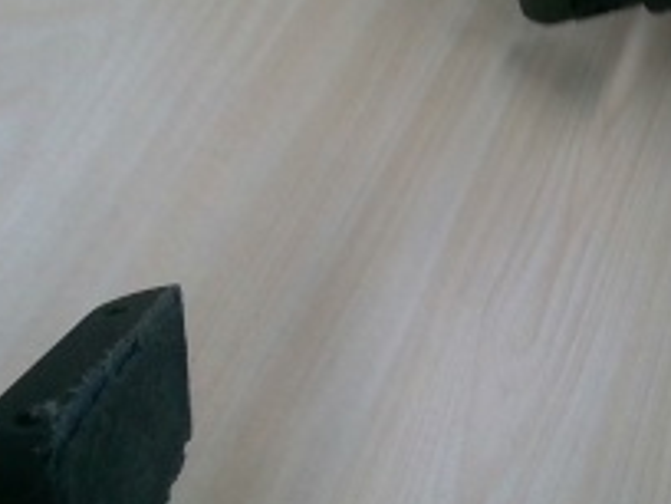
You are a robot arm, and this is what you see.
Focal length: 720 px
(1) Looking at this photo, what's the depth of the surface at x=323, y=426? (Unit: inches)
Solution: I'd say 7.7in.
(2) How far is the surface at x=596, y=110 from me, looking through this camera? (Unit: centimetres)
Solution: 27.8cm.
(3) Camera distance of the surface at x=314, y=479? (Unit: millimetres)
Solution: I'd estimate 190mm.
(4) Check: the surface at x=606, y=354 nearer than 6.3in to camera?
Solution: No
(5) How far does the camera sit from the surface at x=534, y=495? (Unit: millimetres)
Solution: Close to 205mm.
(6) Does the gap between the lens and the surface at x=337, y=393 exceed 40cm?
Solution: No
